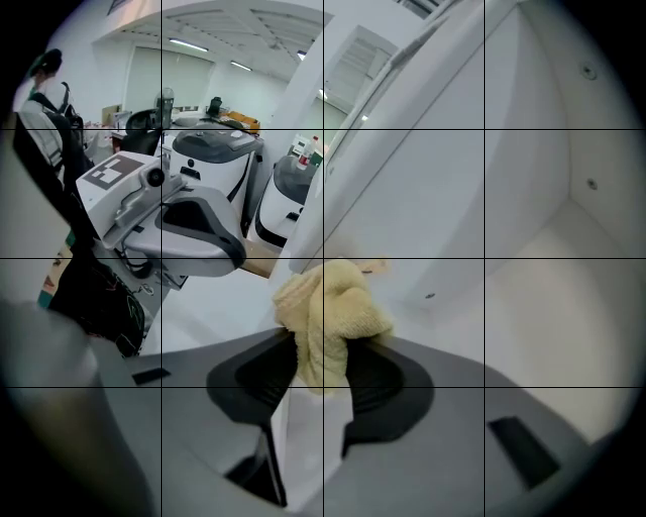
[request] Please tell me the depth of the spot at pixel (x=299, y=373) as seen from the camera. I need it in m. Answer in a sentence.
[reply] The distance from the camera to the spot at pixel (x=299, y=373) comes out to 0.089 meters.
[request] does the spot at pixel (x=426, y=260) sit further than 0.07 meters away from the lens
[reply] Yep.
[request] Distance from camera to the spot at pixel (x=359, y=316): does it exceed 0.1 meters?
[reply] Nope.
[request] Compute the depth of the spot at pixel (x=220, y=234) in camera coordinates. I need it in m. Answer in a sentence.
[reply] Seen from the camera, the spot at pixel (x=220, y=234) lies at a depth of 0.092 meters.
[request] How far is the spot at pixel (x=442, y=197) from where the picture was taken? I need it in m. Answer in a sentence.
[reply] Judging by eye, the spot at pixel (x=442, y=197) is 0.092 meters from the camera.
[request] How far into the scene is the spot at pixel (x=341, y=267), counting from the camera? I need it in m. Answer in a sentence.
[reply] Seen from the camera, the spot at pixel (x=341, y=267) lies at a depth of 0.102 meters.
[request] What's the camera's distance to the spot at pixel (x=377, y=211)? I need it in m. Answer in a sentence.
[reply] The distance between the lens and the spot at pixel (x=377, y=211) is 0.106 meters.
